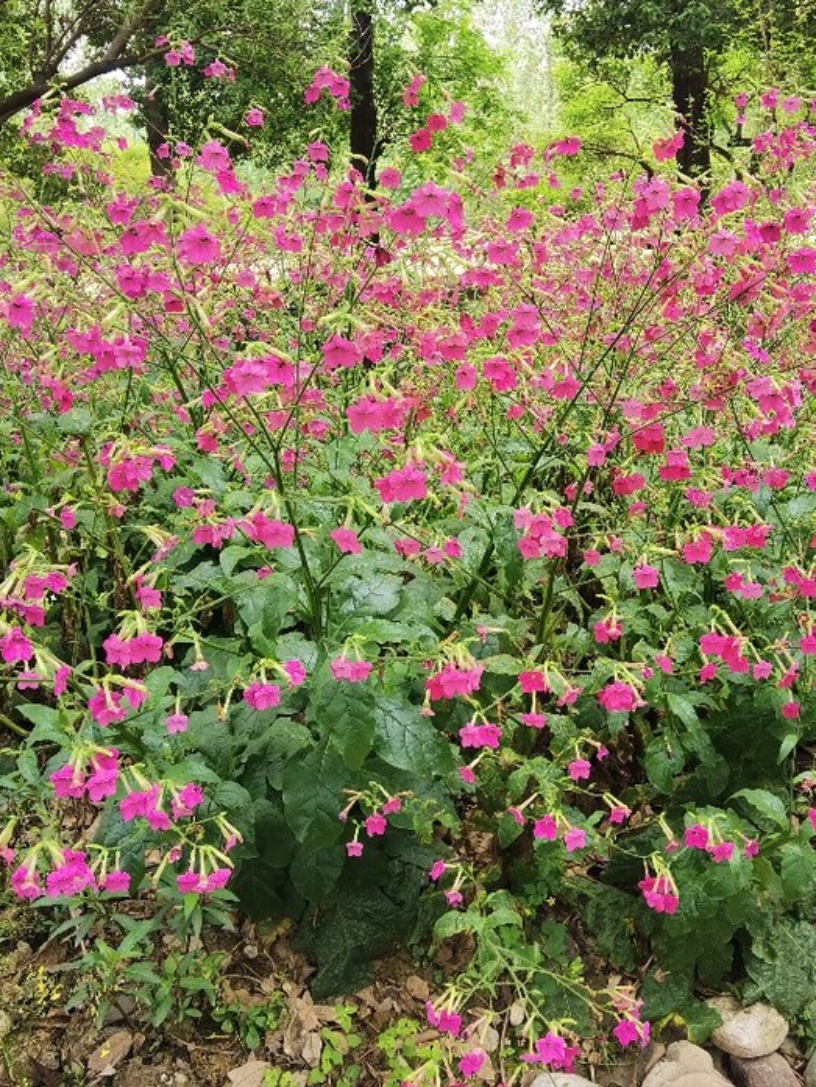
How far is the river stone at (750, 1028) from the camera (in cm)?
235.4
